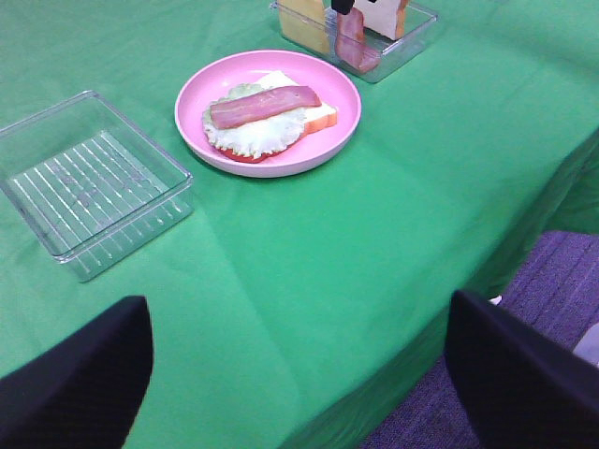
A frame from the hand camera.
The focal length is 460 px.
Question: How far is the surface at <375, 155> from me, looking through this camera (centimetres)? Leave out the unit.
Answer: 51.4

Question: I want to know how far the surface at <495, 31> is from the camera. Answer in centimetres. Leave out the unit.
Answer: 68.3

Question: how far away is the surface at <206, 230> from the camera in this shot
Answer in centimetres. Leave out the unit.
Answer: 44.8

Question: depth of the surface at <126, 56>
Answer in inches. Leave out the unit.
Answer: 25.4

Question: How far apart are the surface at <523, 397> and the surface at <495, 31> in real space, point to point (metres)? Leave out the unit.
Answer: 0.709

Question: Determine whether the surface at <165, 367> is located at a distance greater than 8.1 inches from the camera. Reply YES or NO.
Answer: YES.

